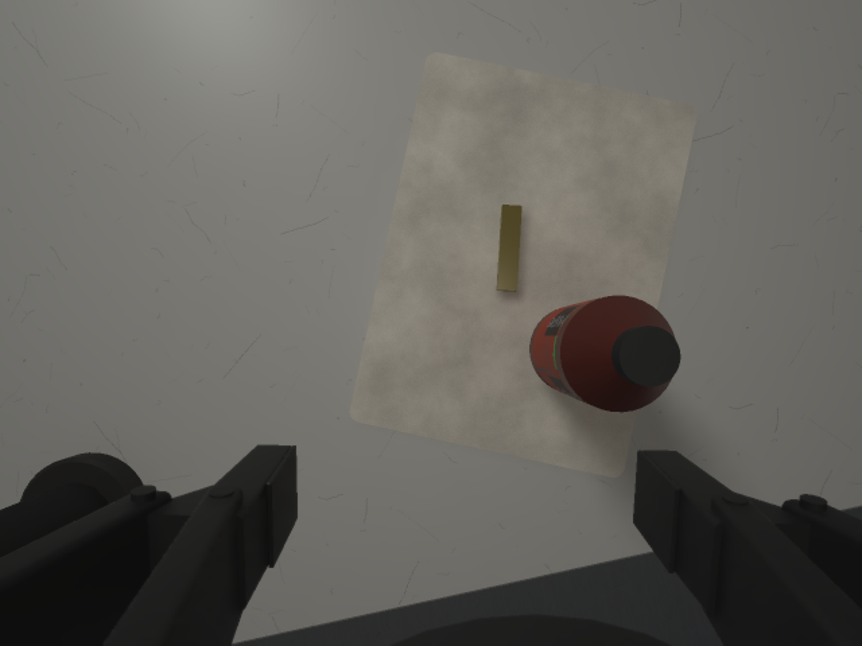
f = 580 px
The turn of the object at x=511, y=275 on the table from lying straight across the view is 86 deg.
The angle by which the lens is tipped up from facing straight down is 2 deg.
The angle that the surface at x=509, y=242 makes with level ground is 0 deg.
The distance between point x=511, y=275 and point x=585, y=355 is 136 mm.
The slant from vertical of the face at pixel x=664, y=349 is 90 deg.
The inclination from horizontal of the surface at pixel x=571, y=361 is 57 deg.
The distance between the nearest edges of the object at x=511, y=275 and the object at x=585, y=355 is 29 mm.
